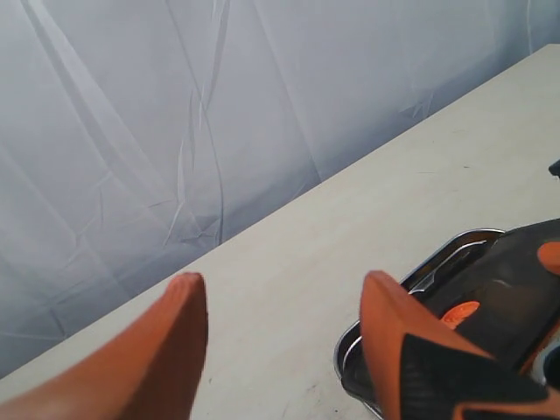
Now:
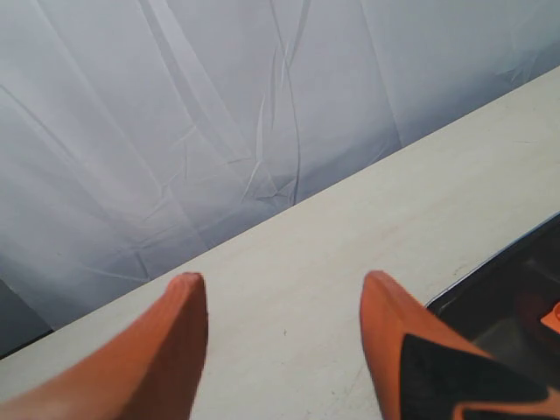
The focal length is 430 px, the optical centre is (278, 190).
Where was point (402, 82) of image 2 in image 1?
[315, 121]
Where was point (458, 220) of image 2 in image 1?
[372, 249]
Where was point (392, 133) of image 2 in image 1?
[311, 168]
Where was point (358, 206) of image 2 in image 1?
[281, 242]
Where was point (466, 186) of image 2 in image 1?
[378, 216]
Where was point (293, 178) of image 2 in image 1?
[217, 217]
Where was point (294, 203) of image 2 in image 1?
[220, 242]
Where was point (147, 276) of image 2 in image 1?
[64, 334]
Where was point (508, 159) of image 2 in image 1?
[413, 189]
